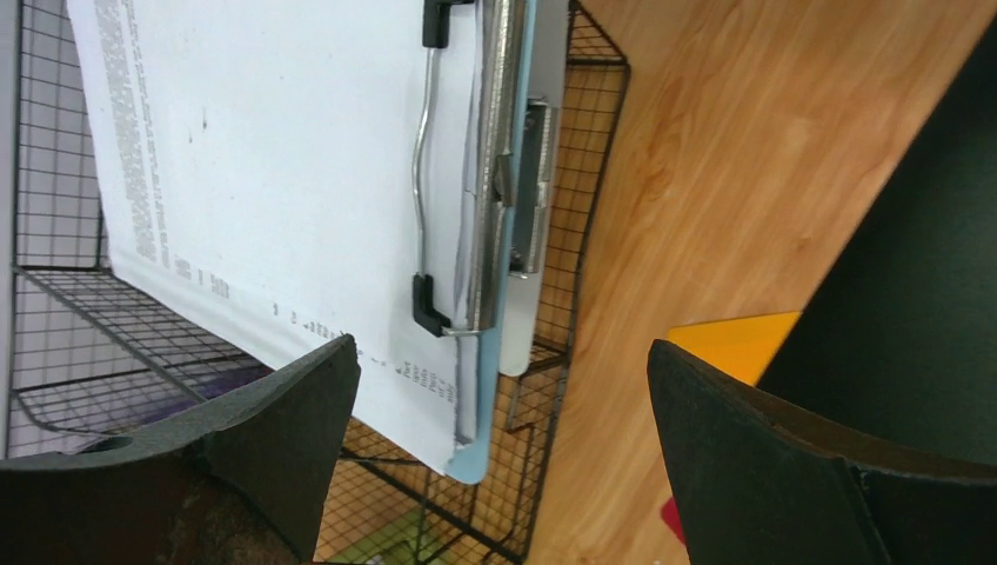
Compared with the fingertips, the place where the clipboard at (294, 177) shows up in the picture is higher.
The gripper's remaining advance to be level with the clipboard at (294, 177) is 7.4 cm.
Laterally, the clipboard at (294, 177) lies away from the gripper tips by 8.0 cm to the left.
